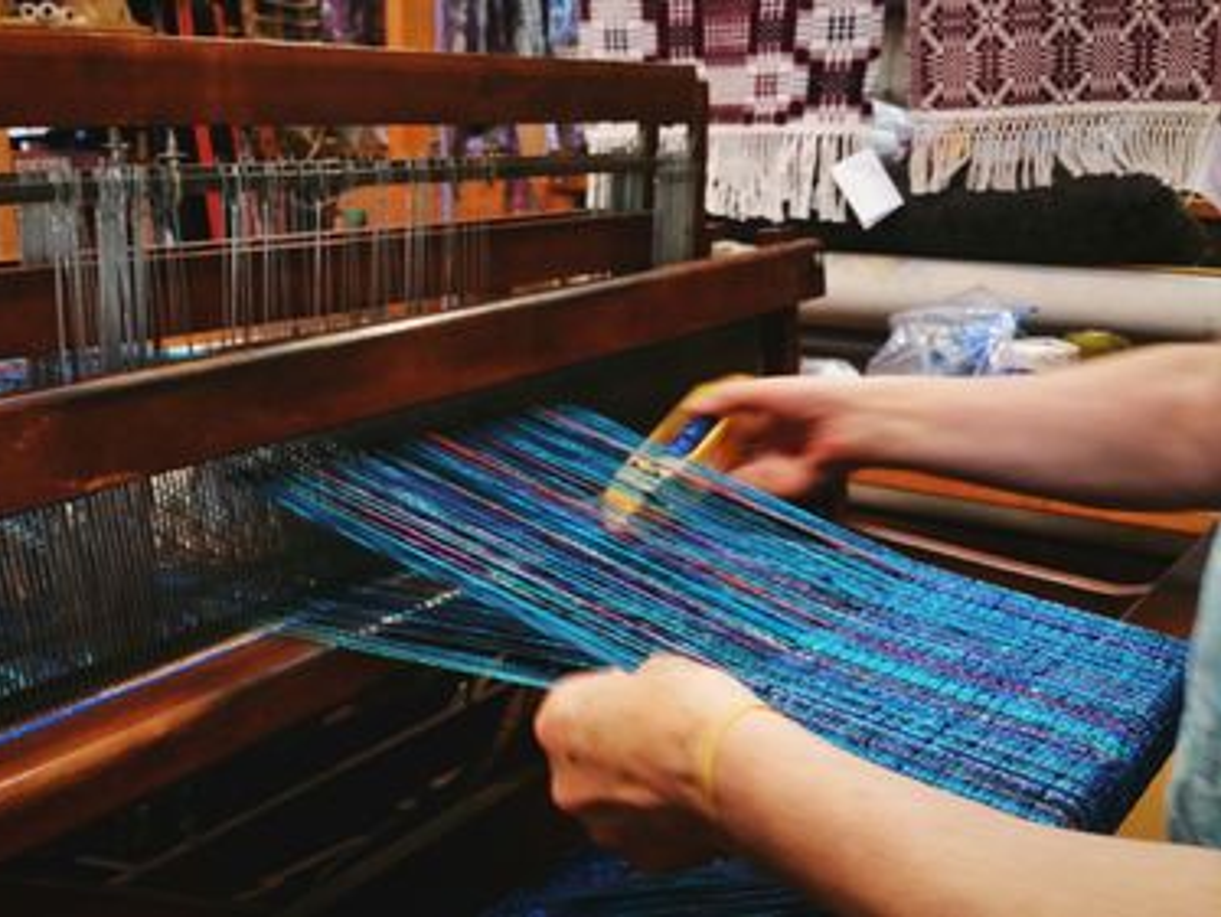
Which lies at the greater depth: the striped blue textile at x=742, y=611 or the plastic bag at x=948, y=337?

Given the striped blue textile at x=742, y=611 and the plastic bag at x=948, y=337, the farther one from the lens is the plastic bag.

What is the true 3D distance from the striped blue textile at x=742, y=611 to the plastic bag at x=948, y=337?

The striped blue textile at x=742, y=611 and the plastic bag at x=948, y=337 sit about 82.6 centimeters from each other.

